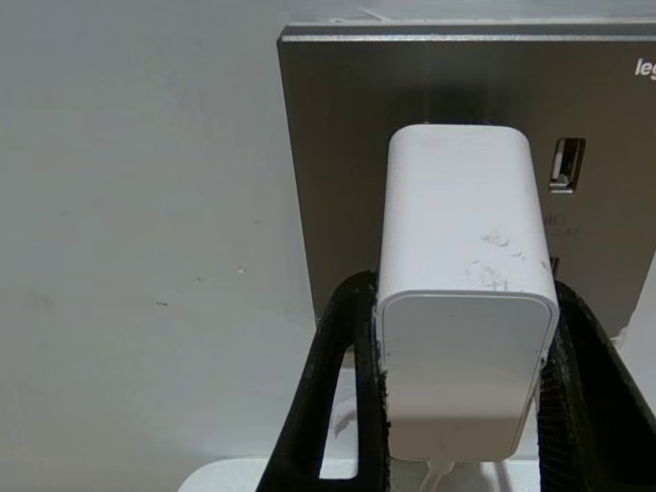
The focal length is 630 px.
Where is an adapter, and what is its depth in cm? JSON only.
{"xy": [467, 293], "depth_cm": 9.9}
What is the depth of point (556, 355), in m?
0.105
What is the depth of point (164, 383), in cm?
20.0
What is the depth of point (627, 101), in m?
0.124
